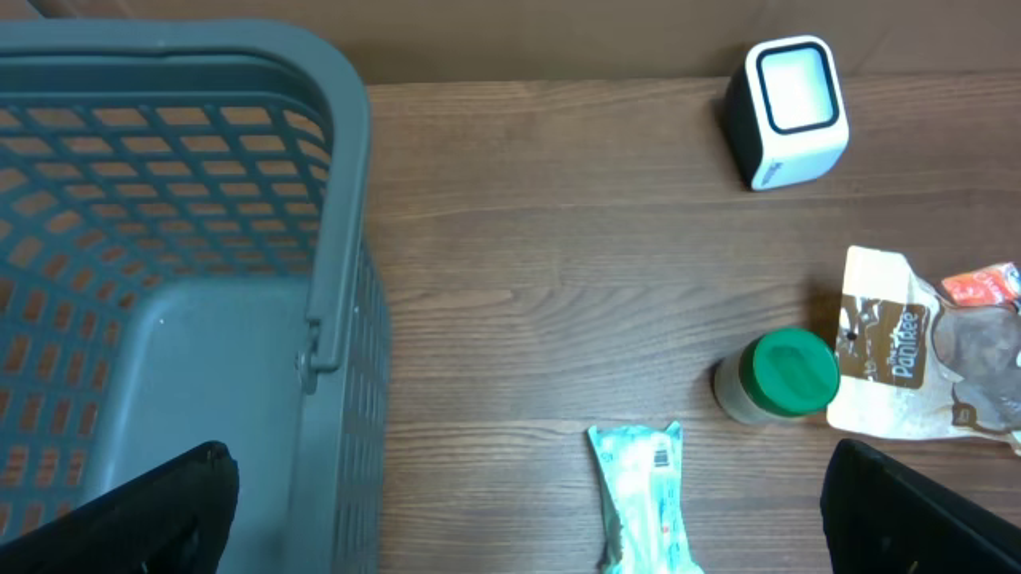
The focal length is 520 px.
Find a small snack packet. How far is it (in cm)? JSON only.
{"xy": [635, 448], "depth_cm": 42.7}
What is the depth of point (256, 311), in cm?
48.3
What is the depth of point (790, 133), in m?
0.486
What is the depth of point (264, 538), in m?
0.416
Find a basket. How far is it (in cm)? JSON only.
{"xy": [197, 319], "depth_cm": 48.1}
